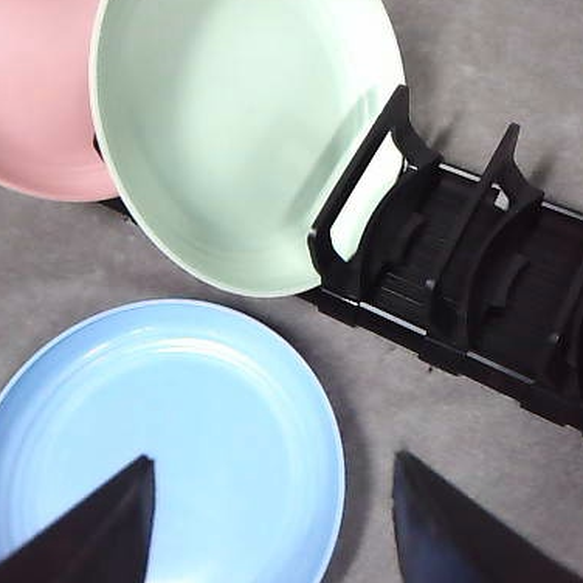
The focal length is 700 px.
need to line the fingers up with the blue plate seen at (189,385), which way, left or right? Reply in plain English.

Left, as far as I can tell.

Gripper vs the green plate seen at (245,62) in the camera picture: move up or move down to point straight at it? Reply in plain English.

It's up.

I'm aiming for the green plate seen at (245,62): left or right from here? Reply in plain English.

I'm going with left.

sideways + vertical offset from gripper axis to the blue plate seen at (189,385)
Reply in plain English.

Move 1.8 inches left and 4.4 inches down.

